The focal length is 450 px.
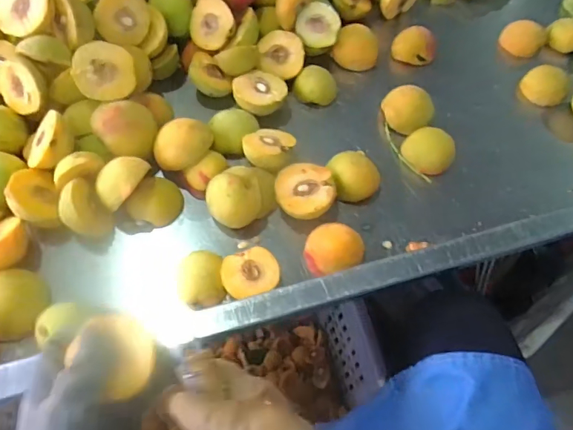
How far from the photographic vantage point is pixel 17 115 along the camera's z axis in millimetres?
509

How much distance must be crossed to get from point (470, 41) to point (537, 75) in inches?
4.37

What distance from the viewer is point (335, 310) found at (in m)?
0.663

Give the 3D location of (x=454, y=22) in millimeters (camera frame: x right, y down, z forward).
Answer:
(261, -299, 702)

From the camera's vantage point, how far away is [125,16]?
521mm

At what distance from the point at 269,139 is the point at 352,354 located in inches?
12.67

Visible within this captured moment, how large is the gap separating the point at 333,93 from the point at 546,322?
16.17 inches

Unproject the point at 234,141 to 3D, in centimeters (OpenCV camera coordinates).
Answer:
(-6.0, -8.5, 51.8)

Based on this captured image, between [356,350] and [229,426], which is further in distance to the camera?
[356,350]

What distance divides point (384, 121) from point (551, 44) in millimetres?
318

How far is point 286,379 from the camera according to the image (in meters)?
0.707

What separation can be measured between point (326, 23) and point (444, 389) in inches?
17.72

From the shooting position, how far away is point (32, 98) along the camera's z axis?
1.586 ft

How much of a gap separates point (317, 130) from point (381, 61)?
0.527ft

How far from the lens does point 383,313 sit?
2.249 feet

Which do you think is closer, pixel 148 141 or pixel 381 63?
pixel 148 141

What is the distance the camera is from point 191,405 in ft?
0.946

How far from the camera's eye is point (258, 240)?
495 millimetres

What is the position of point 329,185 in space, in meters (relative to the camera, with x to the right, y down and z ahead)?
(0.046, -0.031, 0.484)

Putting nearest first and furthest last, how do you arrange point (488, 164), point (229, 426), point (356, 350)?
point (229, 426) < point (488, 164) < point (356, 350)

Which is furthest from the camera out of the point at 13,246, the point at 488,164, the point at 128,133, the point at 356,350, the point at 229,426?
the point at 356,350

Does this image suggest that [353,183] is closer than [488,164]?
Yes

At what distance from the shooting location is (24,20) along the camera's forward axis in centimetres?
47.8
